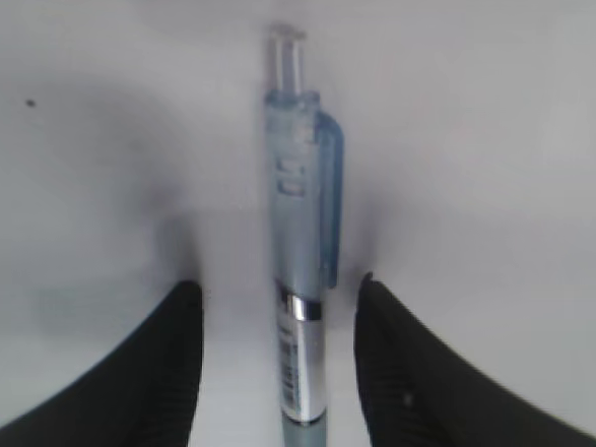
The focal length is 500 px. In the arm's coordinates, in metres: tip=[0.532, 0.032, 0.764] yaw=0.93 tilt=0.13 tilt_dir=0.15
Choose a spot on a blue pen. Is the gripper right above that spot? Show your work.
Blue pen: pixel (304, 136)
Where the gripper would land: (280, 318)
Gap right in the picture ≈ 0.003 m
Gap up in the picture ≈ 0.050 m
Picture right, in the arm's axes = (cos(yaw), sin(yaw)) = (cos(0.93), sin(0.93)) = (0.598, 0.802)
Picture up, in the arm's axes = (-sin(yaw), cos(yaw)) = (-0.802, 0.598)
Move = gap right × picture right + gap up × picture up = 0.003 × (0.598, 0.802) + 0.050 × (-0.802, 0.598) = (-0.038, 0.032) m
Target = tip + move = (0.532, 0.032) + (-0.038, 0.032) = (0.494, 0.064) m
Length of the move = √((-0.038)² + 0.032²) = 0.050 m
Lined up (within 0.02 m)? 0.050 ≥ 0.02, so no
